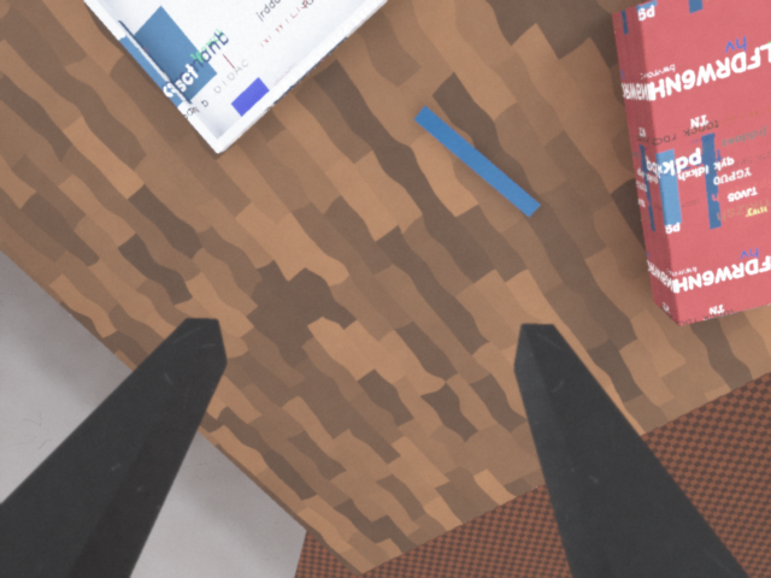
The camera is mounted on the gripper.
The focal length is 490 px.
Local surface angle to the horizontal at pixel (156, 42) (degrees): 0 deg
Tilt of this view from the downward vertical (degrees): 23 deg
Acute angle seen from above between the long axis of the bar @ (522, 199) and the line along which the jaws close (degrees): 38 deg
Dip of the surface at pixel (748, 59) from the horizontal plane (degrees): 0 deg
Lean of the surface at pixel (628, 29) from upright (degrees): 0 deg
